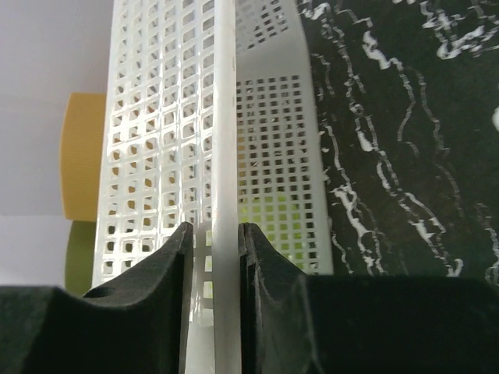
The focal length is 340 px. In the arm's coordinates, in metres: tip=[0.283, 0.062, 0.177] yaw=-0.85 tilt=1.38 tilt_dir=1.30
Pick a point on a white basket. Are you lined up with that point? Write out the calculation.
White basket: pixel (211, 159)
Going straight down, the gripper lands at: (484, 225)
Error right in the picture ≈ 0.003 m
Error up in the picture ≈ 0.031 m
Picture right, in the arm's axes = (cos(yaw), sin(yaw)) = (cos(-0.85), sin(-0.85)) = (0.660, -0.751)
Picture up, in the arm's axes = (-sin(yaw), cos(yaw)) = (0.751, 0.660)
Move = error right × picture right + error up × picture up = 0.003 × (0.660, -0.751) + 0.031 × (0.751, 0.660) = (0.025, 0.018) m
Target = tip + move = (0.283, 0.062) + (0.025, 0.018) = (0.308, 0.080) m
Distance to move = √(0.025² + 0.018²) = 0.031 m
Lined up (within 0.02 m)? 0.031 ≥ 0.02, so no
